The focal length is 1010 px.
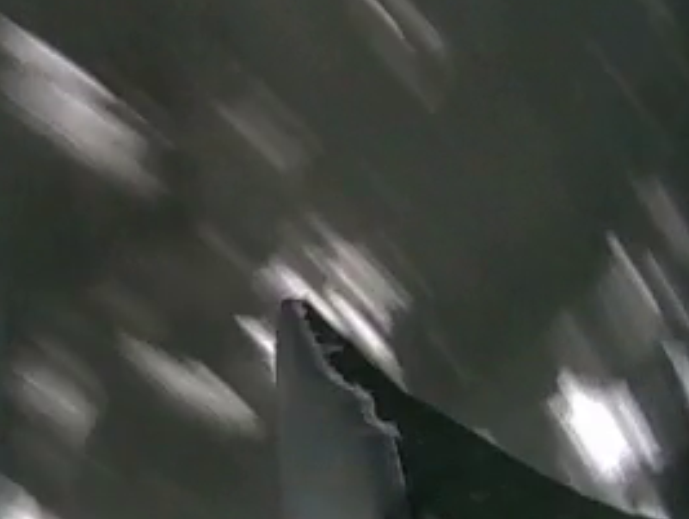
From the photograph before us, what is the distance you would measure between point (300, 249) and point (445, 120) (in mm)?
42

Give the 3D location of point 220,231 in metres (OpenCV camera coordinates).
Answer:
(-0.027, -0.006, 0.220)

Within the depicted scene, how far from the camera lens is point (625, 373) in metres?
0.248

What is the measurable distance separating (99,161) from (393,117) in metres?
0.065

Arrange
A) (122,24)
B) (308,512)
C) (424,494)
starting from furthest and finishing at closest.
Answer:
1. (122,24)
2. (308,512)
3. (424,494)

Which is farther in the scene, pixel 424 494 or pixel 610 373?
pixel 610 373

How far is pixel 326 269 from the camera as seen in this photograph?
22.6 cm

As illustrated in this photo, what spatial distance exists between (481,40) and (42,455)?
5.24 inches

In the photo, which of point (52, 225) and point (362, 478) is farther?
point (52, 225)

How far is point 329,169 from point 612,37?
0.068 metres

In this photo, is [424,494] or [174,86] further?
[174,86]

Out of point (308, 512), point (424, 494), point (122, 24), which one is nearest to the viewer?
point (424, 494)

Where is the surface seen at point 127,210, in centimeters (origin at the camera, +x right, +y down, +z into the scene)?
(-4.7, -1.1, 21.7)

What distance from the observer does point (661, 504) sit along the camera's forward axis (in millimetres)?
258

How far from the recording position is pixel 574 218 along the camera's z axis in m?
0.235

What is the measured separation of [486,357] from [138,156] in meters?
0.091

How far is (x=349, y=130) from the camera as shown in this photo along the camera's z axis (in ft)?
0.726

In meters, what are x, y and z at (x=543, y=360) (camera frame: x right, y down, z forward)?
(0.044, 0.023, 0.242)

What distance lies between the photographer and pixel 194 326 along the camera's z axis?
0.223 metres

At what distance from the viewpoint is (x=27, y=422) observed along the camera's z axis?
0.218 m

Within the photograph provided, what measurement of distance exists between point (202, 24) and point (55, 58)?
32mm

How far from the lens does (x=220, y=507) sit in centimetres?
23.5

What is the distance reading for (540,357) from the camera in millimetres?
242
